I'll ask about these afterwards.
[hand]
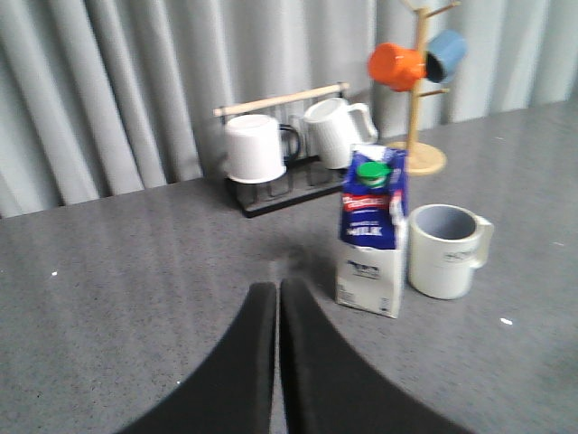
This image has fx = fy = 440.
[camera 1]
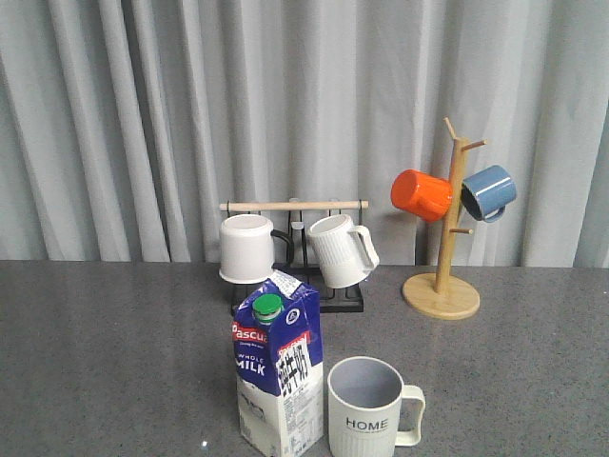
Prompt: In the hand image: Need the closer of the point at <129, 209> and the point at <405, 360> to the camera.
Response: point at <405, 360>

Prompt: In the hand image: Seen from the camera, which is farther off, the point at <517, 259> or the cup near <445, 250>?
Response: point at <517, 259>

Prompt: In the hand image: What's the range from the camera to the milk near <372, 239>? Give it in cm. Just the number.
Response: 49.8

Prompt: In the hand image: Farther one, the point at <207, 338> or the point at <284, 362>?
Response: point at <207, 338>

